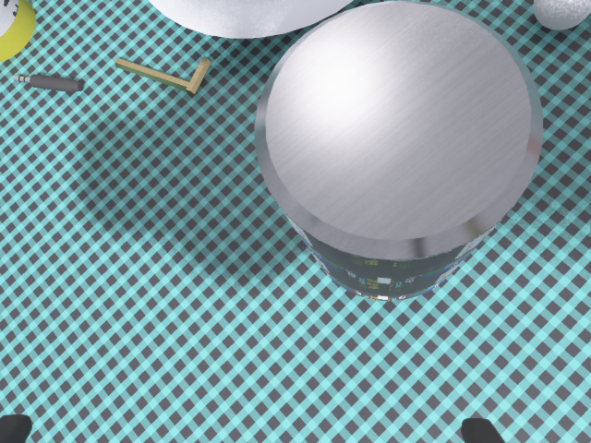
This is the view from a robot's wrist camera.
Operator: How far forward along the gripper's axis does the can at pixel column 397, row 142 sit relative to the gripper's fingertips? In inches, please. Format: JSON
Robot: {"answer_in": 1.4}
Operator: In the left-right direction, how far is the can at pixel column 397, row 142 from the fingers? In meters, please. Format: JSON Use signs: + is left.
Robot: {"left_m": -0.036}
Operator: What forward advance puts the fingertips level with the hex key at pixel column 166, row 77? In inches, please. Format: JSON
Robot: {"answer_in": 7.4}
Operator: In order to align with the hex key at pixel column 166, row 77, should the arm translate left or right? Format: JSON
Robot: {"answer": "left"}
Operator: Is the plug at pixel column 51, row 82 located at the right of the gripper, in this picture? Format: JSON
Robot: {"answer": false}
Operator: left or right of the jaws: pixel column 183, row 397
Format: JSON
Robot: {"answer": "left"}
